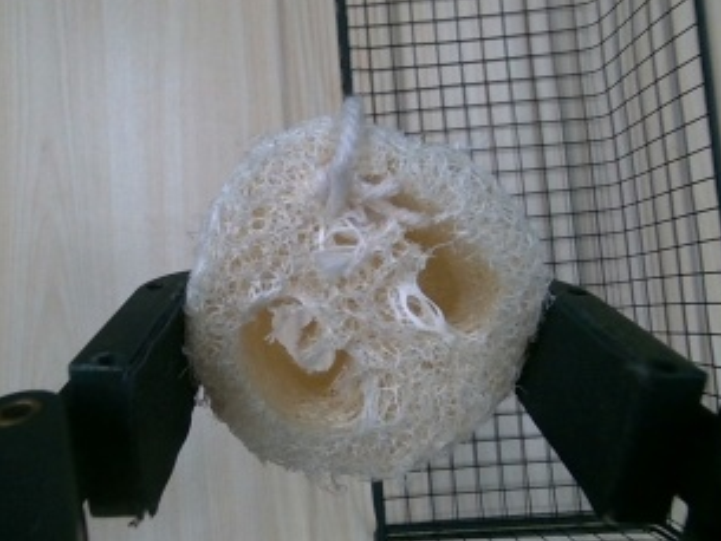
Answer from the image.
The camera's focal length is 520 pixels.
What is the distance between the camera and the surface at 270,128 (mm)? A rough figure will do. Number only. 286
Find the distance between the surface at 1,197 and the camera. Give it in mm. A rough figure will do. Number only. 274
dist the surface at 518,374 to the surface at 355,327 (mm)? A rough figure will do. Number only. 32
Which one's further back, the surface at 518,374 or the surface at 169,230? surface at 169,230
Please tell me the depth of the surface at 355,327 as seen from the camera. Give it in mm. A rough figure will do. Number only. 79
